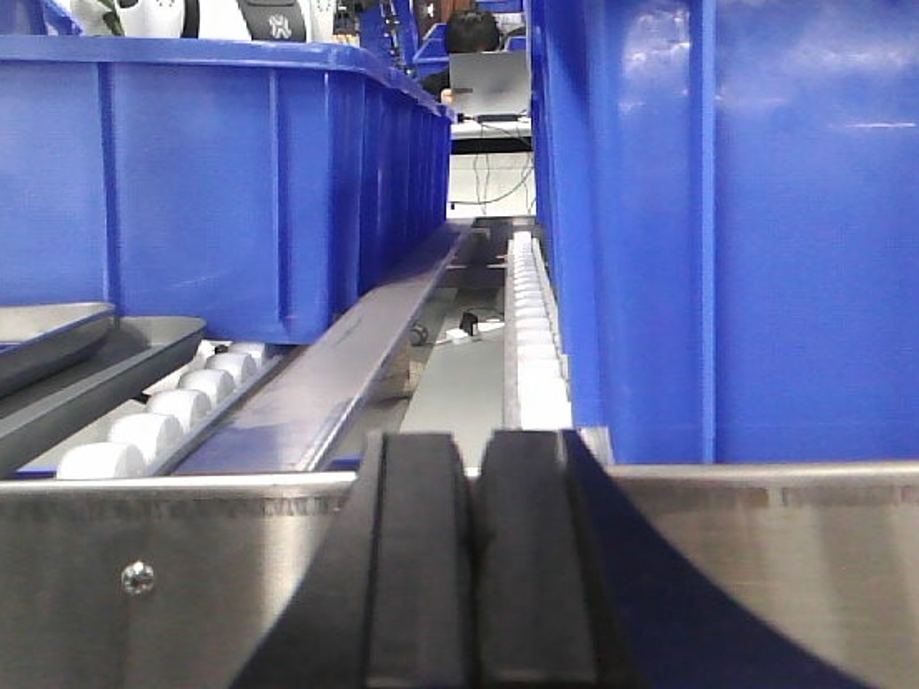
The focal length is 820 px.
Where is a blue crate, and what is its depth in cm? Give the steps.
Location: (157, 177)
Opposite edges: (179, 313), (186, 40)
Size in pixels = √((186 − 179)² + (313 − 40)²) = 273 px
Physical size ≈ 15.6 cm
Depth = focal length × physical size ÷ size in pixels = 820 × 15.6 ÷ 273 = 46.9 cm
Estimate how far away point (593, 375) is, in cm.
24.3
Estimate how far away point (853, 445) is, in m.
0.225
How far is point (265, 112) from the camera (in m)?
0.465
